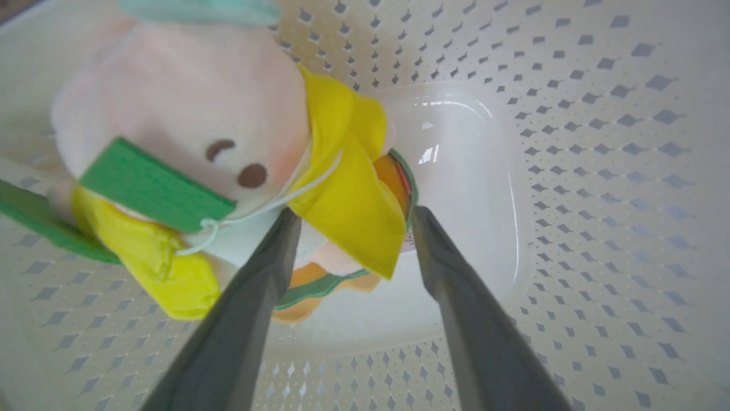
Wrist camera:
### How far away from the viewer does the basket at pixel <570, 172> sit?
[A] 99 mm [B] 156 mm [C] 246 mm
B

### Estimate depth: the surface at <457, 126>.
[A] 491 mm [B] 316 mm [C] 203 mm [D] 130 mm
C

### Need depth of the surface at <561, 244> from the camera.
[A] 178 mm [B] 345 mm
A

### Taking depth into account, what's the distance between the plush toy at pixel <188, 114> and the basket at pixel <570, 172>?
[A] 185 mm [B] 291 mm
A

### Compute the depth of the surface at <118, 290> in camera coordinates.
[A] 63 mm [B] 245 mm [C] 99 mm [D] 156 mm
D

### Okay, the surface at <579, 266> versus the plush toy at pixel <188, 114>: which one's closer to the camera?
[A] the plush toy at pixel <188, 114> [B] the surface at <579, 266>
A

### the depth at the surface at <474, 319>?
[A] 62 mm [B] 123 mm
A

